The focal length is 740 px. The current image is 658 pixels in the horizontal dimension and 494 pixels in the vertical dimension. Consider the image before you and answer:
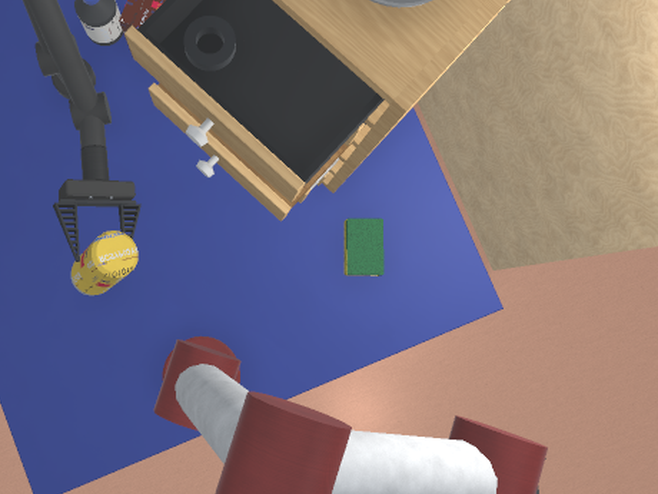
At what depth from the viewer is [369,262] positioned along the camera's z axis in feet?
4.11

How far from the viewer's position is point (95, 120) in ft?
3.84

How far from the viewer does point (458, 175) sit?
2.17 metres

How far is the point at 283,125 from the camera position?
84.6 centimetres

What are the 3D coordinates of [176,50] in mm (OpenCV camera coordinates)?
(-177, -229, 837)

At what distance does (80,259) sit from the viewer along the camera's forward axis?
111.4 centimetres

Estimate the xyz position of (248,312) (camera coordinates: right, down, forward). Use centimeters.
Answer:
(-13.8, 11.2, 125.1)

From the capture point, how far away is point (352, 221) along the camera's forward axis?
4.121 feet

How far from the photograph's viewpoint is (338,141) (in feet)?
2.58

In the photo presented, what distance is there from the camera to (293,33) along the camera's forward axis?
2.811 feet

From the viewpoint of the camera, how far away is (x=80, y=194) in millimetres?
1117
